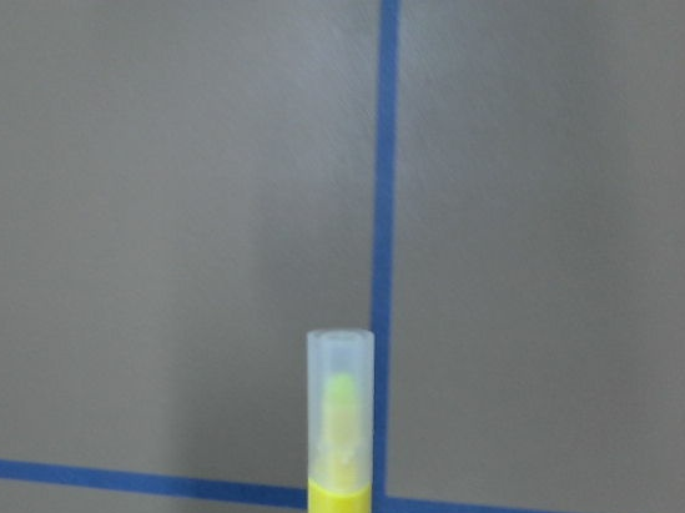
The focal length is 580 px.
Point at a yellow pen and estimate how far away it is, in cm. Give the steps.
Location: (340, 352)
Edges: (308, 464), (371, 464)
Apparent span = 371 − 308 = 63 px
True span ≈ 1.5 cm
Distance from the camera = focal length × true span / apparent span = 580 × 1.5 / 63 = 13.8 cm
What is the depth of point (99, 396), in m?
0.307
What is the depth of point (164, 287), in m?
0.306
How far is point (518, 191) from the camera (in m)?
0.281
